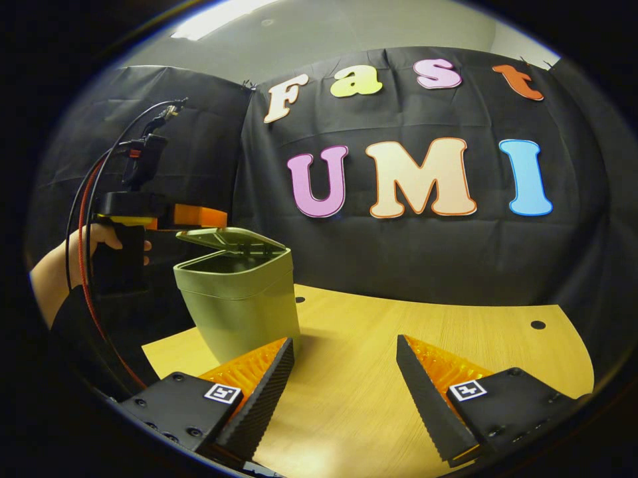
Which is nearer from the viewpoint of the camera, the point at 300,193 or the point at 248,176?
the point at 300,193

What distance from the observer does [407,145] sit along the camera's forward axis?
0.635m

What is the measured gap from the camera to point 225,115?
914 mm

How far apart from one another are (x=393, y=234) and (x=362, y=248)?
13.6 centimetres

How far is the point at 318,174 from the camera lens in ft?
2.767

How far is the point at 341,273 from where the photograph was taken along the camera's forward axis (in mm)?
850

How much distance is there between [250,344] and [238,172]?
3.517 ft

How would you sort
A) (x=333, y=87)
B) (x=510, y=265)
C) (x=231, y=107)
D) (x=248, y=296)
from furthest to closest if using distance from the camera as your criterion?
(x=231, y=107)
(x=333, y=87)
(x=510, y=265)
(x=248, y=296)

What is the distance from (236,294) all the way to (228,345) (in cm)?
13.0

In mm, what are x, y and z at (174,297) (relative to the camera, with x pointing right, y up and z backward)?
(-834, -355, -949)

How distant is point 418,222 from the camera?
0.658 metres

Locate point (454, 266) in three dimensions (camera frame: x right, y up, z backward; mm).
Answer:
(454, -105, -603)

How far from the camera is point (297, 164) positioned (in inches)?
35.06

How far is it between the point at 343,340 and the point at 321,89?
1169 millimetres

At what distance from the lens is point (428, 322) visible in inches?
20.85

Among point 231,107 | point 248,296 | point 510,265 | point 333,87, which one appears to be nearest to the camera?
point 248,296

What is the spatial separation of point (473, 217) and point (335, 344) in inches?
24.22

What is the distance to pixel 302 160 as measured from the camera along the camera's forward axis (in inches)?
34.41

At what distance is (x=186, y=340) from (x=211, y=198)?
763mm

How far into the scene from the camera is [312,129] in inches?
32.64

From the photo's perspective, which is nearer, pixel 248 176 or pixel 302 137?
pixel 302 137

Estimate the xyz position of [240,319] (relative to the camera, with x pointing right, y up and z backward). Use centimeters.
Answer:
(-13.0, -14.3, -29.9)

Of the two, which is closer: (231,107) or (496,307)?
(496,307)
